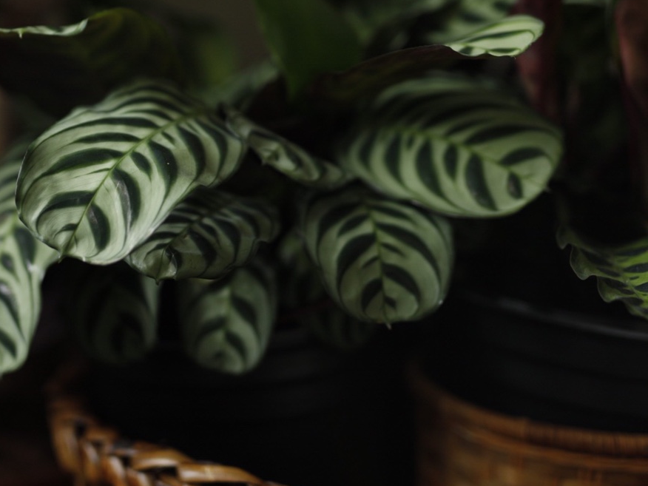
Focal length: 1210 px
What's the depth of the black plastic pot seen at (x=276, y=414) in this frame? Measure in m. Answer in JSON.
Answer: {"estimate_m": 0.533}
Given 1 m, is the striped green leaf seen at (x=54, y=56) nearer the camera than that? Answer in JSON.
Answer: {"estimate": true}
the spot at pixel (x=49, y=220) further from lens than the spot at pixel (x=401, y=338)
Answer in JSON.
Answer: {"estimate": false}
